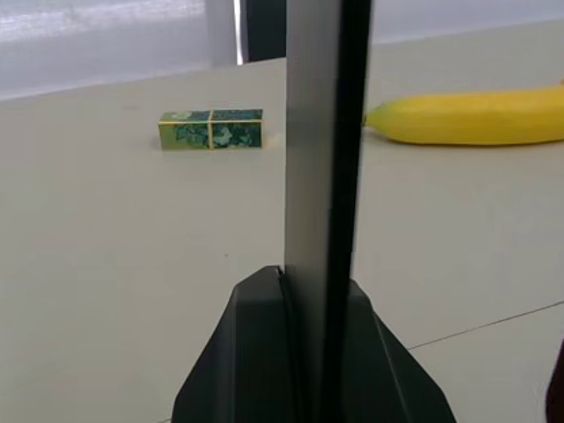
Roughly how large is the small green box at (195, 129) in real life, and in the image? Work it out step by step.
Real size ~ 7.1 cm
Opposite edges: (159, 131), (260, 128)
Apparent size = sqrt((260 - 159)**2 + (131 - 128)**2) = 101 px
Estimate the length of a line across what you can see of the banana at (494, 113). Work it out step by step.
Real size ~ 3.4 cm
Opposite edges: (492, 91), (498, 144)
Apparent size = sqrt((498 - 492)**2 + (144 - 91)**2) = 53 px
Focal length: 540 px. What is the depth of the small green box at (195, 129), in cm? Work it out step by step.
Distance = focal length * real size / apparent size = 540 * 7.1 / 101 = 38.0 cm
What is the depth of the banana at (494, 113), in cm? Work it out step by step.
Distance = focal length * real size / apparent size = 540 * 3.4 / 53 = 34.6 cm
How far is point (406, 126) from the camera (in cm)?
34.9
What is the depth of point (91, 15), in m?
0.612
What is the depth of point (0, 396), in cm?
20.0
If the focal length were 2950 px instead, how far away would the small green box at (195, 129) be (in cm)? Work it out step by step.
Distance = focal length * real size / apparent size = 2950 * 7.1 / 101 = 207.4 cm
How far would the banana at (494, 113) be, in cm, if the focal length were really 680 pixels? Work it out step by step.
Distance = focal length * real size / apparent size = 680 * 3.4 / 53 = 43.6 cm
